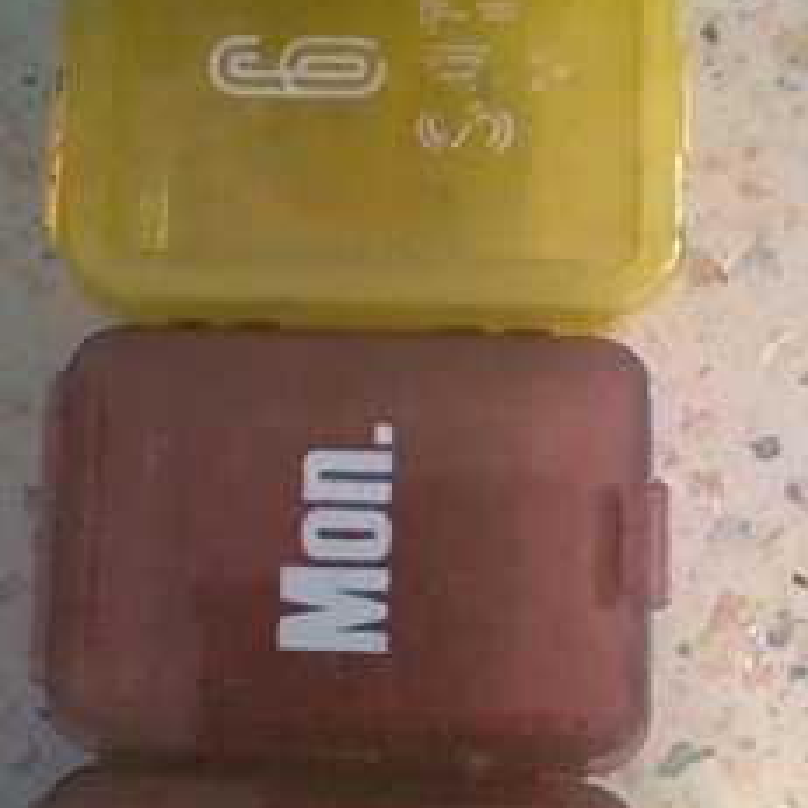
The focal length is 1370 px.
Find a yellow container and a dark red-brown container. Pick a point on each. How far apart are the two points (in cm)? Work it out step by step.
Yellow container: pixel (344, 117), depth ≈ 9.0 cm
Dark red-brown container: pixel (334, 543), depth ≈ 8.7 cm
Difference in the image plane ≈ 2.8 cm
Depth difference = 9.0 - 8.7 = 0.3 cm
Total distance = sqrt(difference in the image plane^2 + depth difference^2) = sqrt(2.8^2 + 0.3^2) = 2.8 cm
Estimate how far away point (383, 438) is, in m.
0.087
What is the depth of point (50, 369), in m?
0.113
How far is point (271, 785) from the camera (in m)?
0.085
